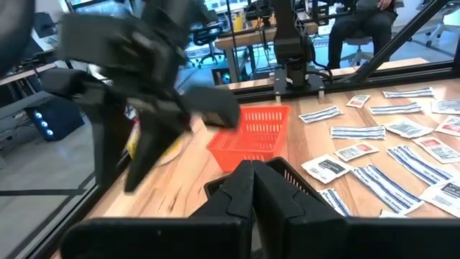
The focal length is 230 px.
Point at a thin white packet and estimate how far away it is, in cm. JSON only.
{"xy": [360, 150], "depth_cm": 37.9}
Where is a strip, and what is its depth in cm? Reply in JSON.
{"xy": [430, 173], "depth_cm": 30.9}
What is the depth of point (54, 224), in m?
0.351
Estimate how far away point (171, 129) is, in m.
0.204
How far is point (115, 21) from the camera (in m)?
0.154
